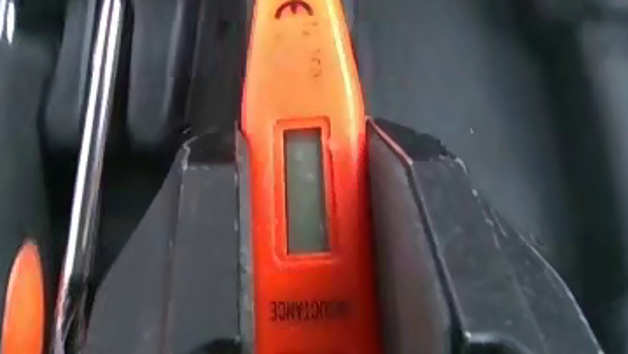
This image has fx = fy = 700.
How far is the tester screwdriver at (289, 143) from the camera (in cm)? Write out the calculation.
Physical size ~ 1.5 cm
Edges: (248, 145), (365, 141)
Size in pixels = sqrt((365 - 248)**2 + (145 - 141)**2) = 117 px
Depth = focal length * physical size / size in pixels = 700 * 1.5 / 117 = 9.0 cm
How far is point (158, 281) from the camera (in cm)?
6.5
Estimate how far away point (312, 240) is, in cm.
8.5
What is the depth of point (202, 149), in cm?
8.6
